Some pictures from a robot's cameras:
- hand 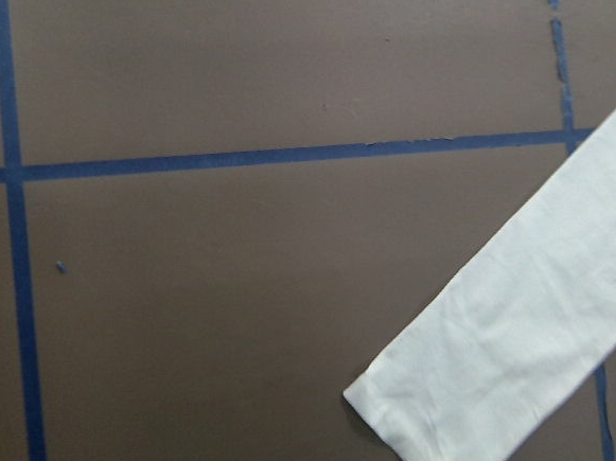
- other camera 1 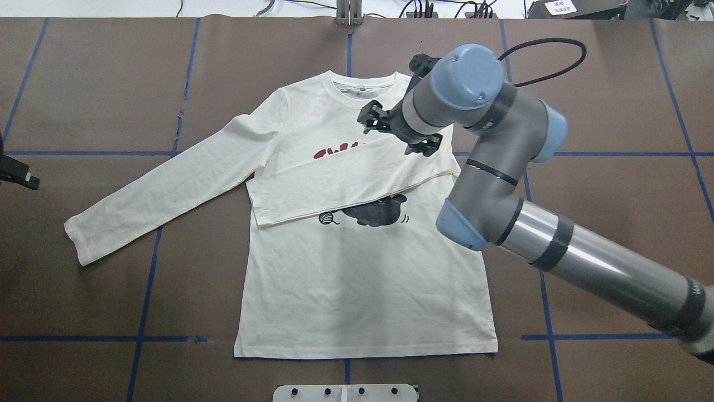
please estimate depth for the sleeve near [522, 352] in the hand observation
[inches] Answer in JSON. {"answer_in": 12.9}
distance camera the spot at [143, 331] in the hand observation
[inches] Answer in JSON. {"answer_in": 11.5}
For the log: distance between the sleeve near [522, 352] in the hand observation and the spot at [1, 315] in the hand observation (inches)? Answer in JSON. {"answer_in": 12.7}
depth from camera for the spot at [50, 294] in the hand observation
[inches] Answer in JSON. {"answer_in": 11.2}
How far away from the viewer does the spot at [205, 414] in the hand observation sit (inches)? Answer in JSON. {"answer_in": 11.6}
